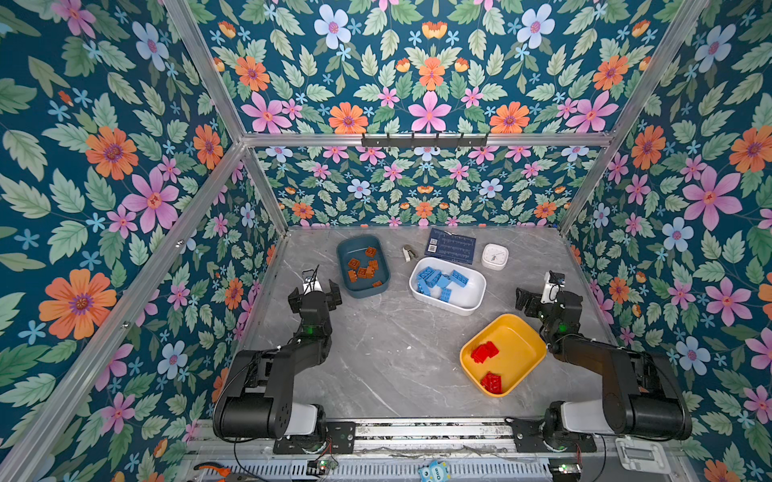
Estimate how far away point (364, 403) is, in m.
0.811
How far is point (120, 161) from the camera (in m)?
0.580
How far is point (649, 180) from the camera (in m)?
0.833
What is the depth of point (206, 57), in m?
0.764
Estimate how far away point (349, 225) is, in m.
1.247
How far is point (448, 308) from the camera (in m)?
0.953
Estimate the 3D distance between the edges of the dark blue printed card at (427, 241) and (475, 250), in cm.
18.7
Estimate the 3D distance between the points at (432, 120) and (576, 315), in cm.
68.4
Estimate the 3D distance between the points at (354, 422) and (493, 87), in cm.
99.6
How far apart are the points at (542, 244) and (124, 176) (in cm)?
125.0
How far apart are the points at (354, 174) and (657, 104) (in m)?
0.924
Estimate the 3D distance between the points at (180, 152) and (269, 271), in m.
0.525
